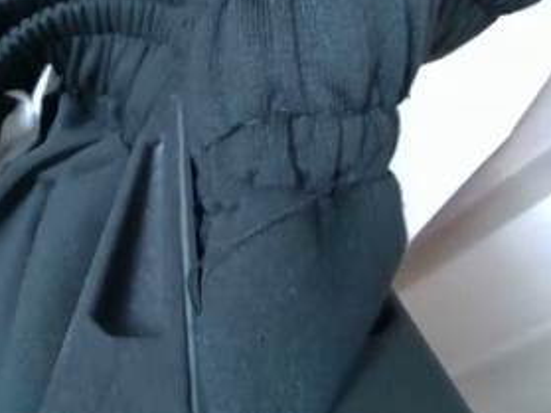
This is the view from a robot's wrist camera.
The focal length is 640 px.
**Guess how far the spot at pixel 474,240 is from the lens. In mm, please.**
Depth: 837 mm.

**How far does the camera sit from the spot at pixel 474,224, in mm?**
833 mm or so.

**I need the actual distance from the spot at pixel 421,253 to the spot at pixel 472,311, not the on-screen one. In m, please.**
About 0.098 m.

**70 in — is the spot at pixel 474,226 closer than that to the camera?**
Yep.

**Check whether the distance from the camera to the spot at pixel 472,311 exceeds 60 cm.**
Yep.

